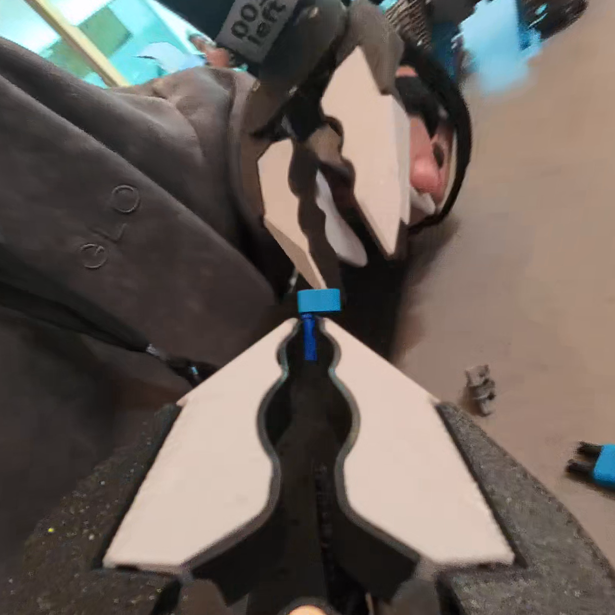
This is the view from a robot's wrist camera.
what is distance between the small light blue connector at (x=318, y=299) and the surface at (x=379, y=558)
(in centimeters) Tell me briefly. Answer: approx 9.6 cm
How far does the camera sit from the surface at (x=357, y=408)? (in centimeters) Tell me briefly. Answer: Estimated at 9.1 cm.
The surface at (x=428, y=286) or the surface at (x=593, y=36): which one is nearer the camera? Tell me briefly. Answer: Closer: the surface at (x=428, y=286)
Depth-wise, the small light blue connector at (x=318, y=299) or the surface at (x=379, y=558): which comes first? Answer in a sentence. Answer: The surface at (x=379, y=558) sits closer.
